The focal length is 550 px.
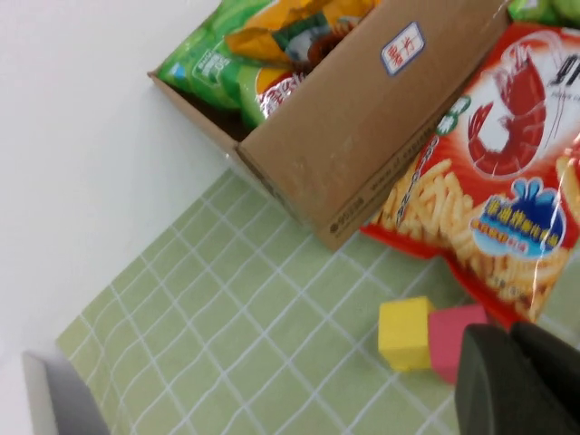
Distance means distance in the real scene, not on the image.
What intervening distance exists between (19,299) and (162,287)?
6.20 inches

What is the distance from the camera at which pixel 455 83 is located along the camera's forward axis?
0.46 meters

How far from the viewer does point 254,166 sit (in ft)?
1.31

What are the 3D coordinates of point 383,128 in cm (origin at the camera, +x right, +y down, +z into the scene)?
(7.8, -7.9, 44.3)

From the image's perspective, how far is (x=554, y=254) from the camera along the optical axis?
0.34 m

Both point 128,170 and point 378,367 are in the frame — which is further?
point 128,170

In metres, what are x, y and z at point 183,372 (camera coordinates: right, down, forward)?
(-0.096, 0.136, 0.511)

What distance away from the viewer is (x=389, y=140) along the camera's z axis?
0.45m

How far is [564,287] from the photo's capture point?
371 millimetres

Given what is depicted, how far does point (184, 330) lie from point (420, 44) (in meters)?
0.34

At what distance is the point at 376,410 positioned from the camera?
0.39m

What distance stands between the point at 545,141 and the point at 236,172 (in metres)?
0.37

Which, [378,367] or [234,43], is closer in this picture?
[378,367]

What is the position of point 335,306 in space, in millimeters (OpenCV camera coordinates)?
(41, 68, 462)

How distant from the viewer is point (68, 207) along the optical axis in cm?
58.3

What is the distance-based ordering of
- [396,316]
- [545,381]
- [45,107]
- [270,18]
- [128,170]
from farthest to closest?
[128,170]
[45,107]
[270,18]
[396,316]
[545,381]

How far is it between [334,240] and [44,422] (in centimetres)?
36.5

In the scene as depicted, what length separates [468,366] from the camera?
0.348 ft

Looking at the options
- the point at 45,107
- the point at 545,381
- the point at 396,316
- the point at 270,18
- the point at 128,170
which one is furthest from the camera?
the point at 128,170

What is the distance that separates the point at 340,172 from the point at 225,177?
0.796ft

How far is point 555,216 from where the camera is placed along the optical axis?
0.34 meters

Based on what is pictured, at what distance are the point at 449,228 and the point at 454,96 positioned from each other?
0.15 meters

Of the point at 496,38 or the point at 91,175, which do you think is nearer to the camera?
the point at 496,38
